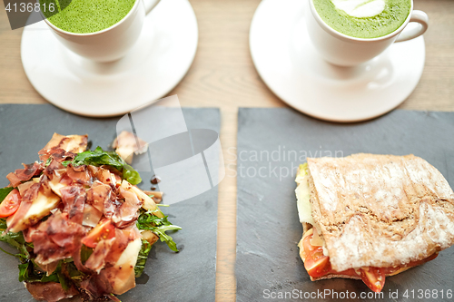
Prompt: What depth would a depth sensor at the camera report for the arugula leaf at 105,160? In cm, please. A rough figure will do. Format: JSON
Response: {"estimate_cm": 40}

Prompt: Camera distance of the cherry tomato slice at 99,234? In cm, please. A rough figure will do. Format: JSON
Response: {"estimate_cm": 35}

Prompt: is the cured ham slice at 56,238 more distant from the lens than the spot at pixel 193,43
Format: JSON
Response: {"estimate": false}

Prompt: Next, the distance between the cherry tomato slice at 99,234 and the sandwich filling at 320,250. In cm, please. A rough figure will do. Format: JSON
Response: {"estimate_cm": 19}

